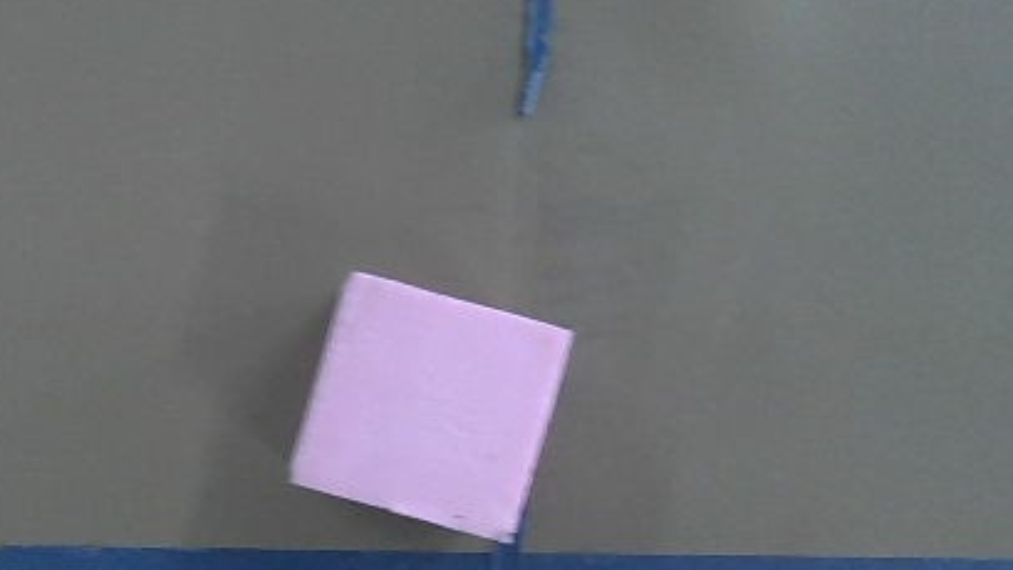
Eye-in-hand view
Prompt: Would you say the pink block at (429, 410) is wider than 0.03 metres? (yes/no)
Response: Yes.

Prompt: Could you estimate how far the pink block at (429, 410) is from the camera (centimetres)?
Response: 30.9

